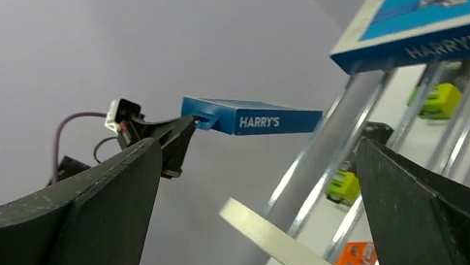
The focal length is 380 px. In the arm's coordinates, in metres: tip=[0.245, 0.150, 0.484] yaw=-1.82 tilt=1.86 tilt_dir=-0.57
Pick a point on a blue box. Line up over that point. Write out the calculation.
Blue box: at (226, 115)
Going straight down, the gripper lands at: (405, 261)
Error right in the image ≈ -0.134 m
Error up in the image ≈ 0.286 m
Image right, in the arm's axes = (cos(yaw), sin(yaw)) = (cos(-1.82), sin(-1.82)) = (-0.247, -0.969)
Image up, in the arm's axes = (-sin(yaw), cos(yaw)) = (0.969, -0.247)
Move = error right × image right + error up × image up = -0.134 × (-0.247, -0.969) + 0.286 × (0.969, -0.247) = (0.310, 0.059) m
Goal = tip + move = (0.245, 0.150) + (0.310, 0.059) = (0.555, 0.209) m
Distance to move = √(0.310² + 0.059²) = 0.316 m
Lined up before the move (within 0.02 m)? 0.316 ≥ 0.02, so no
